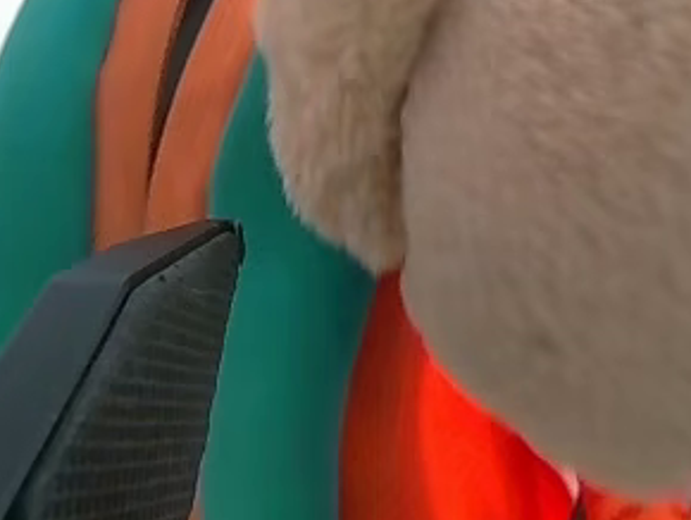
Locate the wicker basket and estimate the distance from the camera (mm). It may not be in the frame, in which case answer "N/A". N/A
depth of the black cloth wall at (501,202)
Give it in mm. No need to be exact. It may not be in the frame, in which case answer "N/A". N/A
